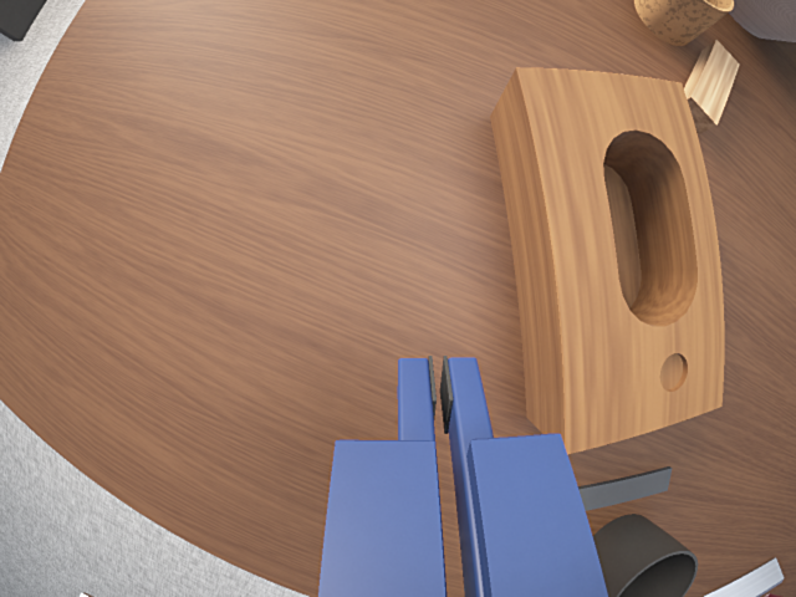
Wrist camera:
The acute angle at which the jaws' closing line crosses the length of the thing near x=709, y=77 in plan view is 52°.
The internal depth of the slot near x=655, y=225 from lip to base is 4.6 centimetres.
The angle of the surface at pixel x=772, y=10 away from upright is 29°.
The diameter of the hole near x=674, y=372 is 1.7 centimetres.
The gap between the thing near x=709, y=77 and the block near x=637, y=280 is 4.0 centimetres.
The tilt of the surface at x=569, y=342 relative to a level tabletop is 2°.
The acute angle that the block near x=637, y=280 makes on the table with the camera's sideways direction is 83°.
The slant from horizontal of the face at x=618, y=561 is 87°.
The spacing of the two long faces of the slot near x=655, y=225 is 4.4 centimetres.
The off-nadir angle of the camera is 2°.
